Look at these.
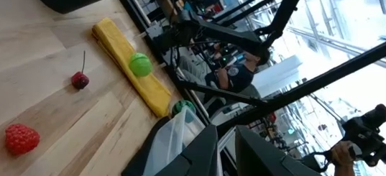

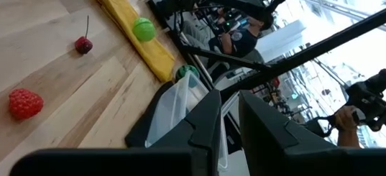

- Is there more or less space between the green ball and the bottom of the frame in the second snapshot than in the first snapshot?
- more
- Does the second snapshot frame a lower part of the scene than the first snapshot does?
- yes
